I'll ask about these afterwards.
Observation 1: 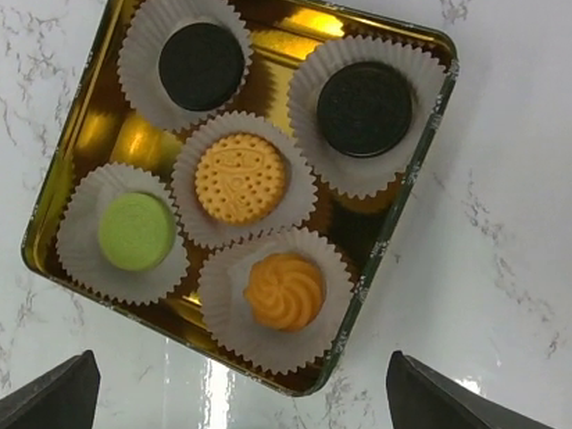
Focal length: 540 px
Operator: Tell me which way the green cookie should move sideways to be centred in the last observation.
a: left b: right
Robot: b: right
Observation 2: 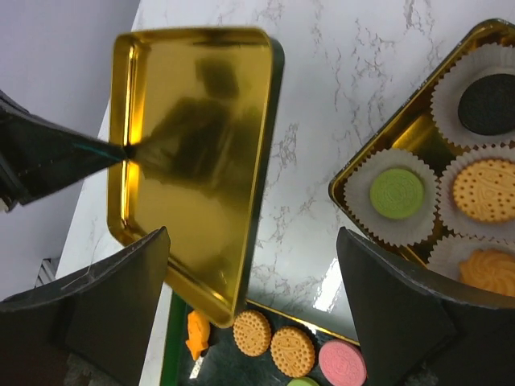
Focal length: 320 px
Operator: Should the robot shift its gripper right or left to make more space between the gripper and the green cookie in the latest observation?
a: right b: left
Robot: b: left
